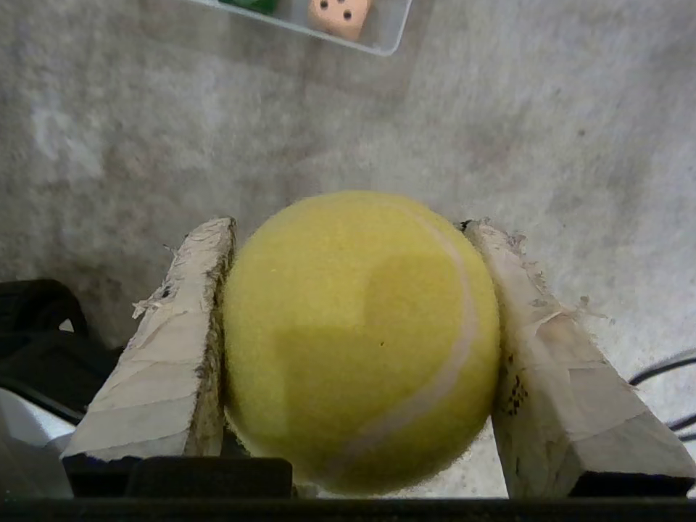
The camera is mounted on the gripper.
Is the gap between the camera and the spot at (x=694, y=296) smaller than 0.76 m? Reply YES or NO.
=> YES
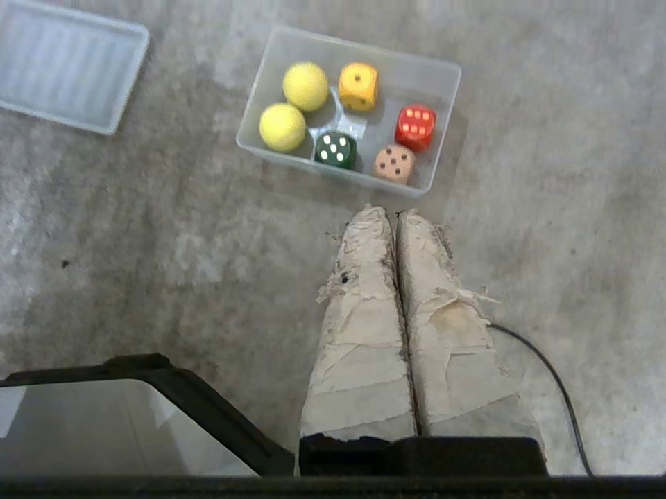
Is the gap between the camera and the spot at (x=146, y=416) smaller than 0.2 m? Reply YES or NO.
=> NO
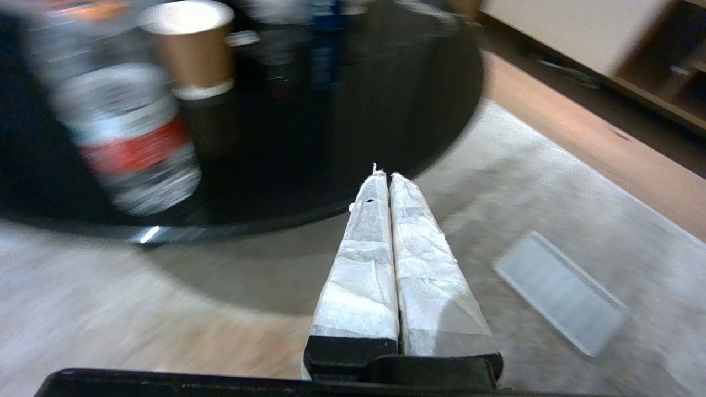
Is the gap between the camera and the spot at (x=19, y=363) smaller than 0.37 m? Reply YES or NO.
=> NO
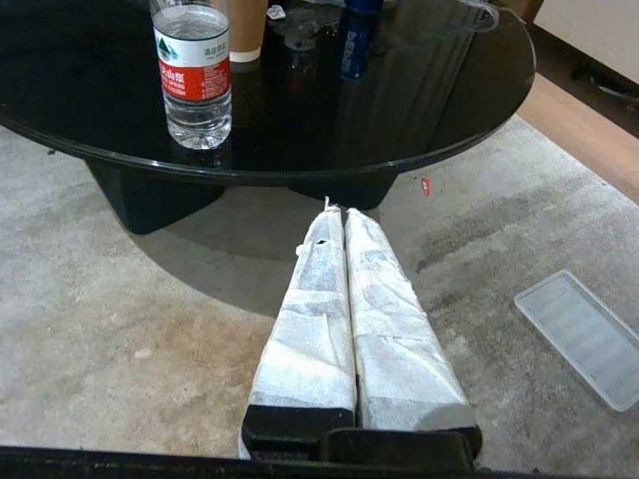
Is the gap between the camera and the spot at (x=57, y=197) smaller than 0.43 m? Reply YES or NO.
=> NO
